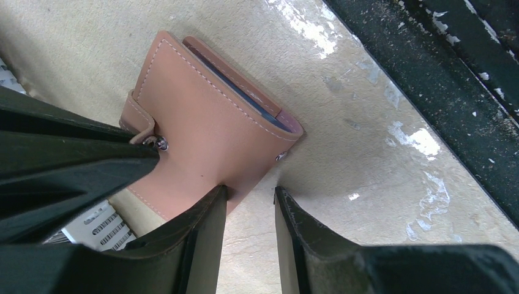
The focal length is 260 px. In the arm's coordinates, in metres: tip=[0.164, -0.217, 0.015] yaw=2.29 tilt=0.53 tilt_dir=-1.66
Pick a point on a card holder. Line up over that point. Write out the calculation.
Card holder: at (197, 110)
Where the gripper would land: (249, 192)
Gap right in the picture ~ -0.021 m
Gap up in the picture ~ 0.049 m
Picture right, in the arm's axes = (cos(yaw), sin(yaw)) = (cos(2.29), sin(2.29)) = (-0.659, 0.752)
Picture up, in the arm's axes = (-sin(yaw), cos(yaw)) = (-0.752, -0.659)
Move = gap right * picture right + gap up * picture up = -0.021 * (-0.659, 0.752) + 0.049 * (-0.752, -0.659) = (-0.023, -0.048) m
Goal = tip + move = (0.164, -0.217) + (-0.023, -0.048) = (0.141, -0.265) m
Length of the move = sqrt((-0.023)**2 + (-0.048)**2) = 0.053 m
Lined up before the move (within 0.02 m)? 0.053 >= 0.02, so no
